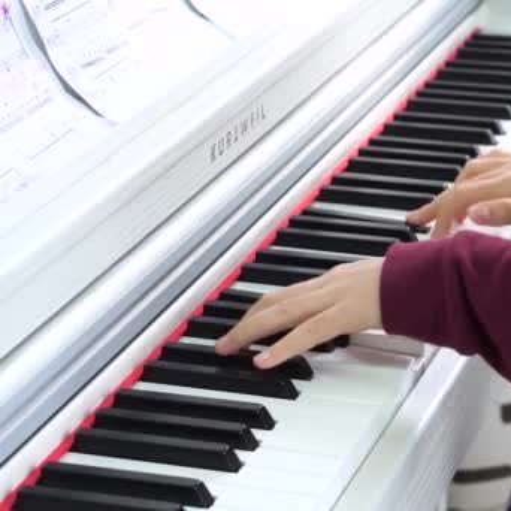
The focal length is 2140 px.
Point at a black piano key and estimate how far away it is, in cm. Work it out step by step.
Position in the image: (157, 448)
Edges: (75, 440), (241, 462)
Span in pixels = sqrt((241 - 75)**2 + (462 - 440)**2) = 167 px
Real span ~ 9.1 cm
Distance = focal length * real span / span in pixels = 2140 * 9.1 / 167 = 116.6 cm
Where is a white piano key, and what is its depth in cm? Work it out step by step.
Position in the image: (220, 480)
Edges: (62, 459), (324, 486)
Span in pixels = sqrt((324 - 62)**2 + (486 - 459)**2) = 263 px
Real span ~ 14.1 cm
Distance = focal length * real span / span in pixels = 2140 * 14.1 / 263 = 114.7 cm
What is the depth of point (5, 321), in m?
1.129
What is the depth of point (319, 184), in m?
1.477
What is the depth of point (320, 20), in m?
1.482
